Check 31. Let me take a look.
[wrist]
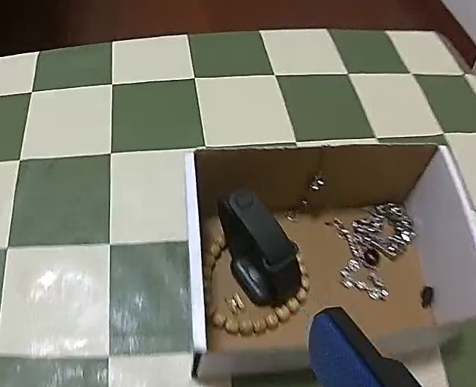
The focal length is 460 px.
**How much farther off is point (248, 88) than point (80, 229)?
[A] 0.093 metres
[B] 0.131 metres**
[A]

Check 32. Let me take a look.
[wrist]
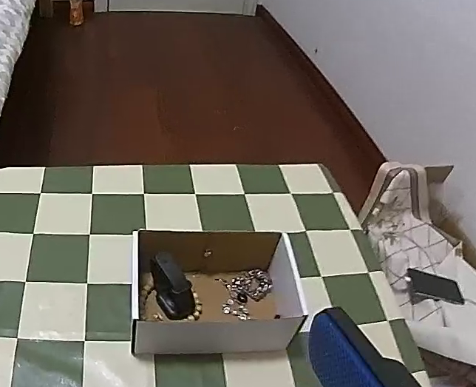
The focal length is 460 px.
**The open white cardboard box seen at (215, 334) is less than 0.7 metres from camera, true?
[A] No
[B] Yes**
[B]

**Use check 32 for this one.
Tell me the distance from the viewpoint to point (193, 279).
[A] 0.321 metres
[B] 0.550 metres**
[B]

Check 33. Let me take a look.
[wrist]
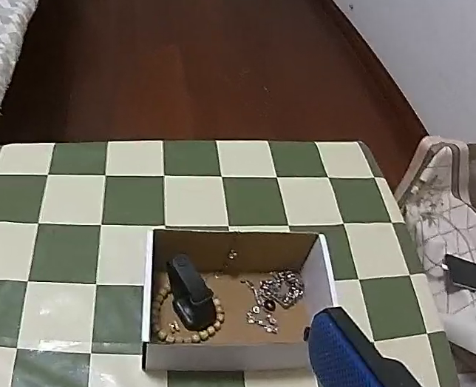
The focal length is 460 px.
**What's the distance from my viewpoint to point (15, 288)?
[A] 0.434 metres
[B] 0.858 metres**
[A]

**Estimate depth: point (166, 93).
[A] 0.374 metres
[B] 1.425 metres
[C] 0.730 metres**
[B]

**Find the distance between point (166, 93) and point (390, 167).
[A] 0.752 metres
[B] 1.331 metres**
[A]

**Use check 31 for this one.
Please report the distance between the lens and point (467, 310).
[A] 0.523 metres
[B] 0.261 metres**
[B]

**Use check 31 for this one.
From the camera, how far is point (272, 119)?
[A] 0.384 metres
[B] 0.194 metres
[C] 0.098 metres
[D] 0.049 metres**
[A]

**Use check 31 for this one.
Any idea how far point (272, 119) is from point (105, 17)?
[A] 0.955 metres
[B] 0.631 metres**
[A]

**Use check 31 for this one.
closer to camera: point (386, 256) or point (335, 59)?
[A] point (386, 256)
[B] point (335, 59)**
[A]

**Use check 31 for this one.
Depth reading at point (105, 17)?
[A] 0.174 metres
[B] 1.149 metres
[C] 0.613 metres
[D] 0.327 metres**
[B]

